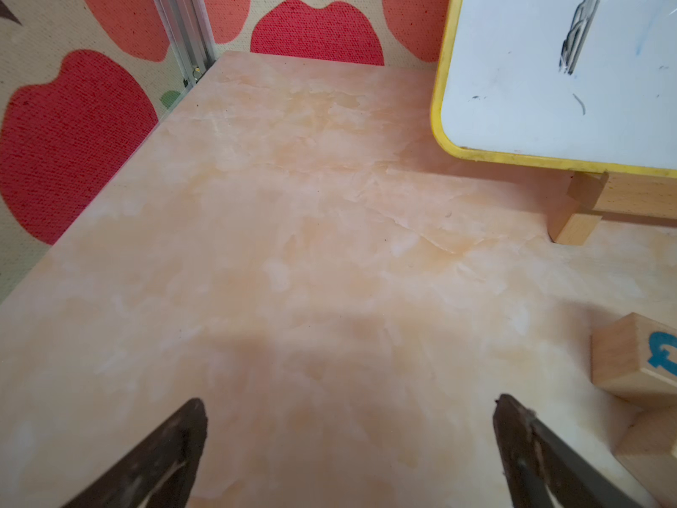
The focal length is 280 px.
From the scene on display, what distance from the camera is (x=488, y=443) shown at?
135mm

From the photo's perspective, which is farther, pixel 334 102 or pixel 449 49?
pixel 334 102

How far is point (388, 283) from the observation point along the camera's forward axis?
0.182 m

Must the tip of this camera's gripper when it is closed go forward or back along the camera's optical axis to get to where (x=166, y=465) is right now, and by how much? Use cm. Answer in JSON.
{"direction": "back", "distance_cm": 1.7}

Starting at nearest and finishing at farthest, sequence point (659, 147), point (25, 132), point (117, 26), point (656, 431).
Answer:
point (656, 431) < point (659, 147) < point (25, 132) < point (117, 26)

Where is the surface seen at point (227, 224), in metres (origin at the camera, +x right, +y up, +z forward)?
(-0.080, 0.020, 0.207)

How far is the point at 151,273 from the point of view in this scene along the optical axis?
18.5cm

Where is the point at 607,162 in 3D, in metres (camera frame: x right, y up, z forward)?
(0.159, 0.051, 0.162)

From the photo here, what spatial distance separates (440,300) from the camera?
176 millimetres

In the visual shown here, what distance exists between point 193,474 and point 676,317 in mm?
266

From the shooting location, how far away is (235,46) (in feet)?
1.252

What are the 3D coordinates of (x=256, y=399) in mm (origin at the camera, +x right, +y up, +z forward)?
(-41, -68, 145)

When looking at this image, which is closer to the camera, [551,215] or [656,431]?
[656,431]

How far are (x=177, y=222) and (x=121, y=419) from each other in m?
0.118

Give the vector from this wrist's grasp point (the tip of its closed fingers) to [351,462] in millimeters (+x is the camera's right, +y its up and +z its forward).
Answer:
(4, -40, 35)

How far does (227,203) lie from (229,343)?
0.104 metres

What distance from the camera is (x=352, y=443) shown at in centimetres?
13.5

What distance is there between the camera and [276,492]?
126 mm

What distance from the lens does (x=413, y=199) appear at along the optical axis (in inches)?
8.77

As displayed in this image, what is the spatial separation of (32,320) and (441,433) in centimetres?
23.1

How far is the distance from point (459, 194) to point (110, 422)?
0.254 m

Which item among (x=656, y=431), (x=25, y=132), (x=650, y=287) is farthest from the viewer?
(x=25, y=132)

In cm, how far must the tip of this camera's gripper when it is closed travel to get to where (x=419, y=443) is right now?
6.4

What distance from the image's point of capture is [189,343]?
16.1 centimetres

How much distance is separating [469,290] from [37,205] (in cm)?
33.8

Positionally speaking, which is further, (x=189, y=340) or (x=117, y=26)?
(x=117, y=26)

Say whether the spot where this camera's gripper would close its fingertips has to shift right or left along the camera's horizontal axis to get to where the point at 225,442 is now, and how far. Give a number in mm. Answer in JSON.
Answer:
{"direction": "left", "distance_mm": 55}
